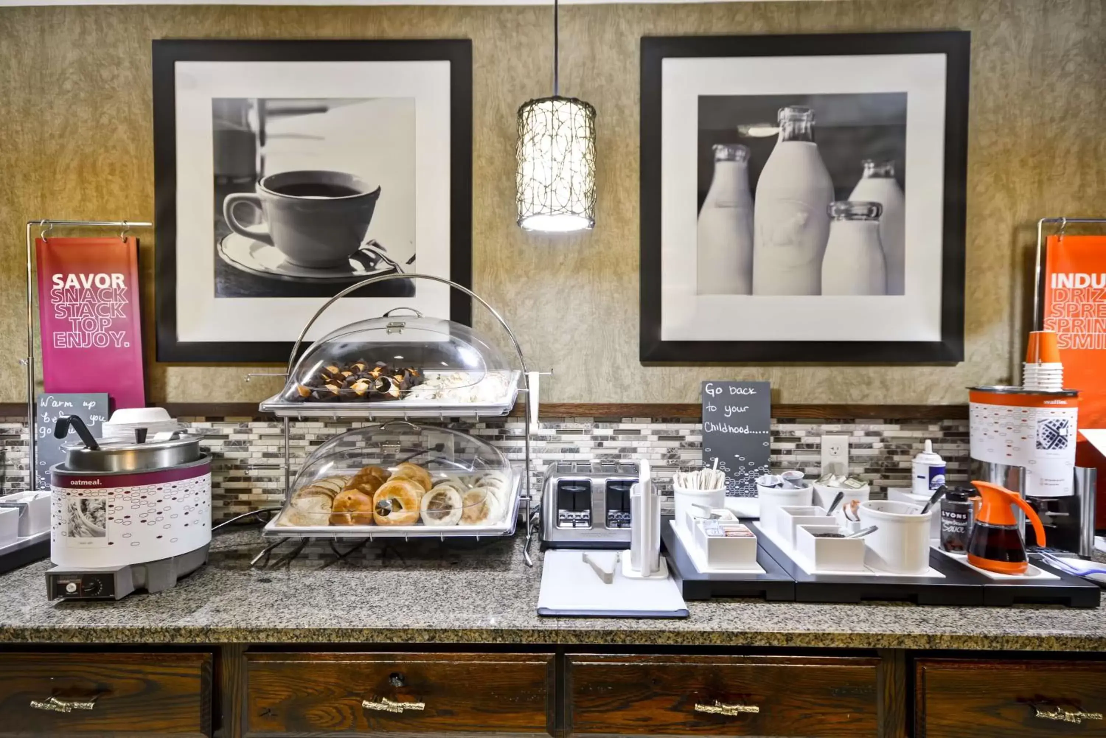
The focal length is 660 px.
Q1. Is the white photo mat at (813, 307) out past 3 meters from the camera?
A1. Nope.

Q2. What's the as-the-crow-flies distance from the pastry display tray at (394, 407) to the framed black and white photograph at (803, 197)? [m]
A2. 1.13 meters.

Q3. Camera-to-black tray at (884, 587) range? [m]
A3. 1.23 meters.

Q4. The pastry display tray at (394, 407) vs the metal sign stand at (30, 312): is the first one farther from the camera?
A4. Nope.

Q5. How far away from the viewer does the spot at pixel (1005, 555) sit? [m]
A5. 1.27 meters.

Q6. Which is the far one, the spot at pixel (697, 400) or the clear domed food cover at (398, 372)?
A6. The spot at pixel (697, 400).

